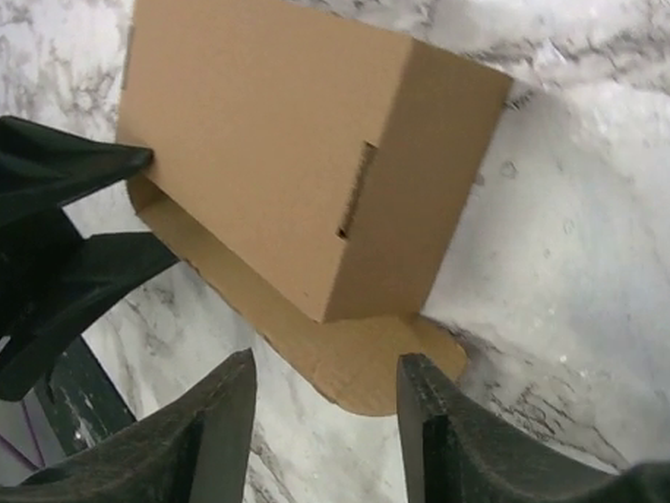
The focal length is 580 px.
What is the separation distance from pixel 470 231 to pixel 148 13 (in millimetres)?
174

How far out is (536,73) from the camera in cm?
18.7

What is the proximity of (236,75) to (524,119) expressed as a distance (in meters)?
0.104

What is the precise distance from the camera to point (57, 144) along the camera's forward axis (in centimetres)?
28.2

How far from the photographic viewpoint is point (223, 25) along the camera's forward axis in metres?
0.222

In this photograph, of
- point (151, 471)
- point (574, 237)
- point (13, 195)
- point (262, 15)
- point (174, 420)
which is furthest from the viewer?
point (13, 195)

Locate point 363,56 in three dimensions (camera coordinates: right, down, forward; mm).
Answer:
(8, -56, 171)

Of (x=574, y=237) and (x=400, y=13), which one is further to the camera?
(x=400, y=13)

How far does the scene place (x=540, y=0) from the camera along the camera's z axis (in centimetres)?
18.6

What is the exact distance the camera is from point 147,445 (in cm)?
8.4

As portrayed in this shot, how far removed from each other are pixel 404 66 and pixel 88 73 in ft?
1.270

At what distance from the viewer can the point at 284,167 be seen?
200 mm

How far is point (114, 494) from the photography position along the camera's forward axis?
0.060 m

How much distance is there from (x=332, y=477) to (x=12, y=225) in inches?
7.94

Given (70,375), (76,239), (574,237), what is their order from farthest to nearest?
(70,375)
(76,239)
(574,237)

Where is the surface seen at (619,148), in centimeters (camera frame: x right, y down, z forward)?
(8.3, -3.0, 16.7)

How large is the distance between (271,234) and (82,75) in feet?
1.166

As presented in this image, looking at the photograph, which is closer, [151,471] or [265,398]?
[151,471]

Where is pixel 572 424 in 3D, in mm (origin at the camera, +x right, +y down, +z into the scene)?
(76, 55, 178)

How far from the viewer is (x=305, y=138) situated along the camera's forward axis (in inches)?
7.53

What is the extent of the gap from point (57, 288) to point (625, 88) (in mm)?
278

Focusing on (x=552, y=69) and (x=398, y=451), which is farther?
(x=398, y=451)

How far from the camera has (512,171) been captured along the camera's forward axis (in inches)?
7.62
